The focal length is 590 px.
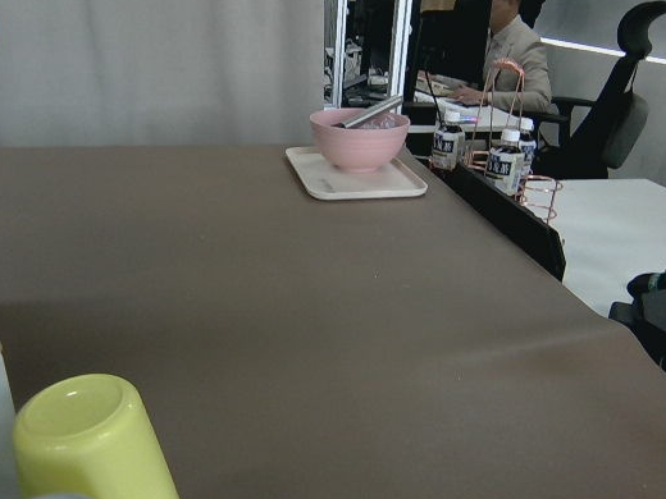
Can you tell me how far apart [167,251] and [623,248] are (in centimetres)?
84.6

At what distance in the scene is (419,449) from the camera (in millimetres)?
484

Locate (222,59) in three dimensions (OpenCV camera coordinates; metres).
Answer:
(-0.347, -0.596, 1.845)

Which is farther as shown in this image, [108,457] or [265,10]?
[265,10]

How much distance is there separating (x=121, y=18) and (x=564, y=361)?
5.382 ft

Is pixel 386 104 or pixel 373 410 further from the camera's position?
pixel 386 104

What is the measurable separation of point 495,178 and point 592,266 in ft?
0.759

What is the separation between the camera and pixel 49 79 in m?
1.767

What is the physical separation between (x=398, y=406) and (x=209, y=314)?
9.69 inches

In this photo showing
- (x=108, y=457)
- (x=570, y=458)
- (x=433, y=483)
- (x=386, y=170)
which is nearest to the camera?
(x=108, y=457)

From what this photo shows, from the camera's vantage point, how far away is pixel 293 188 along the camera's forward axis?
3.504 ft

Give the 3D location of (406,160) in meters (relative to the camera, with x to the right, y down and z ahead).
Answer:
(0.156, -0.189, 1.261)

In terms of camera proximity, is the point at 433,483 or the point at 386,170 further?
the point at 386,170

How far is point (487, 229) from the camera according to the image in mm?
925

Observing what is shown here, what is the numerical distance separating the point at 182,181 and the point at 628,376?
0.791 m

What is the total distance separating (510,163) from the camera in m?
1.051

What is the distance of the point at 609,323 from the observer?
0.663 m

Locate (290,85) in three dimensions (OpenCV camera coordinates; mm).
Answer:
(-140, -536, 1920)

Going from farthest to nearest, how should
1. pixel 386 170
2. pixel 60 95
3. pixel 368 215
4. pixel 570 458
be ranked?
pixel 60 95, pixel 386 170, pixel 368 215, pixel 570 458

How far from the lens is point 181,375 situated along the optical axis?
0.559 meters

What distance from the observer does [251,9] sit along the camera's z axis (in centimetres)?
181.0

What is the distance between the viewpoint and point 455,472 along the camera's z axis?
464 millimetres

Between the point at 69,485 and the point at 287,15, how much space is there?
1.785 meters
